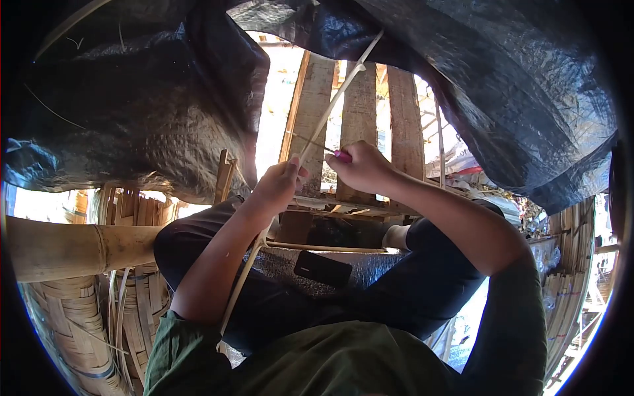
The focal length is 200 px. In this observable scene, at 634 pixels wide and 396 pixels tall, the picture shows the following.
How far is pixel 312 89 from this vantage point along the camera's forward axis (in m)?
0.471

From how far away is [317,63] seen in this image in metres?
0.488

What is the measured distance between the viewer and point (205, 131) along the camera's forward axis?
22.77 inches

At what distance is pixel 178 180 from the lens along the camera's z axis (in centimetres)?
48.1

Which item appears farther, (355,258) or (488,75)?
(355,258)

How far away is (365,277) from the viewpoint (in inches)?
21.68

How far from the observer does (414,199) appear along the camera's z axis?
262 millimetres

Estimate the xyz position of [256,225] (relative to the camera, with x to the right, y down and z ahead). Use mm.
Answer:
(-84, 47, 282)

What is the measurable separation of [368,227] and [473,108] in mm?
589

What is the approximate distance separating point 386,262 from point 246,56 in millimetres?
793

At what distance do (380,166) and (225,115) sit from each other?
2.348ft

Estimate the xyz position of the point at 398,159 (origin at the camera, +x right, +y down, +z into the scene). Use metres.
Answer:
(0.188, -0.075, 0.428)

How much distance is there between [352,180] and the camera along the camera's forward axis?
29.3cm

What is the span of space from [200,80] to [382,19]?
664 mm

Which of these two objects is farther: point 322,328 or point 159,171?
point 159,171

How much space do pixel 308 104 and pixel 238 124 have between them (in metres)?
0.456

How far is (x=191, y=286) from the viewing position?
24.1 cm

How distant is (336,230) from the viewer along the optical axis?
77.8 centimetres

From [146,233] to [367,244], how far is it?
729 millimetres

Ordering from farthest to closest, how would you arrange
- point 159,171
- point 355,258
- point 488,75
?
point 355,258
point 159,171
point 488,75

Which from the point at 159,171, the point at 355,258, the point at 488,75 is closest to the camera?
the point at 488,75

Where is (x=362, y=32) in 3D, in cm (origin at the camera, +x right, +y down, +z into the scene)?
(14.6, -48.9, 46.3)
